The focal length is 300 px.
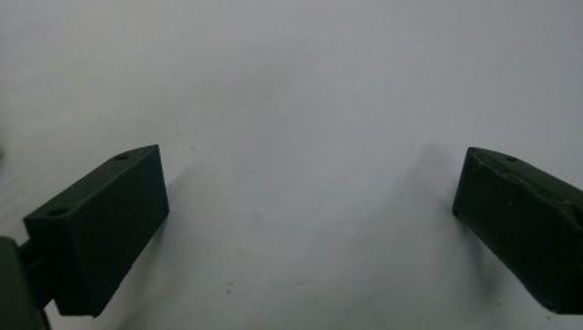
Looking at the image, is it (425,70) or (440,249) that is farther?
(425,70)

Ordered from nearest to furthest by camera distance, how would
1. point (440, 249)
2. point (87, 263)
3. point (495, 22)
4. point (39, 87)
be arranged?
1. point (87, 263)
2. point (440, 249)
3. point (39, 87)
4. point (495, 22)

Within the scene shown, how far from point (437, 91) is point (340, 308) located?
9.0 centimetres

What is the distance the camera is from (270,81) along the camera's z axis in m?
0.119

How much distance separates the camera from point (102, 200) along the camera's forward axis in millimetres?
61

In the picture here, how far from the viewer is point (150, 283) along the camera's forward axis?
0.285ft

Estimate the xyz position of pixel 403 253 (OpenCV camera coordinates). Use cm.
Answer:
(3.5, 2.7, 9.2)

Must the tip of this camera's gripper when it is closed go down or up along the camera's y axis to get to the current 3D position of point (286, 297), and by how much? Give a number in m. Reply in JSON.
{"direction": "down", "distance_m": 0.036}

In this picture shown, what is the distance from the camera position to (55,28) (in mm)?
128

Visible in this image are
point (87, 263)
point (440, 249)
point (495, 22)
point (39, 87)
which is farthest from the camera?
point (495, 22)

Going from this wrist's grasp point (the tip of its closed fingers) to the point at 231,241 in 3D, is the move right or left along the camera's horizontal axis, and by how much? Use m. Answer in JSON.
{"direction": "left", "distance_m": 0.028}

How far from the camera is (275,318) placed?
8.4cm

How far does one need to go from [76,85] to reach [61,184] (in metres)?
0.042

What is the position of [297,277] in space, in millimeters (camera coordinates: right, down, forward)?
(2, 33, 89)

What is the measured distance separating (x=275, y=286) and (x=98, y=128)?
85mm

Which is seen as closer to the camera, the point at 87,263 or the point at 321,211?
the point at 87,263

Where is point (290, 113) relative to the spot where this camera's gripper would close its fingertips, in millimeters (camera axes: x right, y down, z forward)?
(-10, -21, 1)

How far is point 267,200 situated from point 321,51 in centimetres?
6.9

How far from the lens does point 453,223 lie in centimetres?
9.7

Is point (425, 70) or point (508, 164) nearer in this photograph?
point (508, 164)

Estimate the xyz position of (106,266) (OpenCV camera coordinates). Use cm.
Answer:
(-3.9, 2.1, 6.2)

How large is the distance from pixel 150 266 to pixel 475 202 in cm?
9.4

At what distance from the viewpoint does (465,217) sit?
8.5cm

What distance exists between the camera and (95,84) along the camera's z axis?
0.381ft

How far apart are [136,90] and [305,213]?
81 mm

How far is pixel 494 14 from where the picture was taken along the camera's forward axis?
140 mm

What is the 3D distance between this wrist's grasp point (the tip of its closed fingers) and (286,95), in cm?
3.2
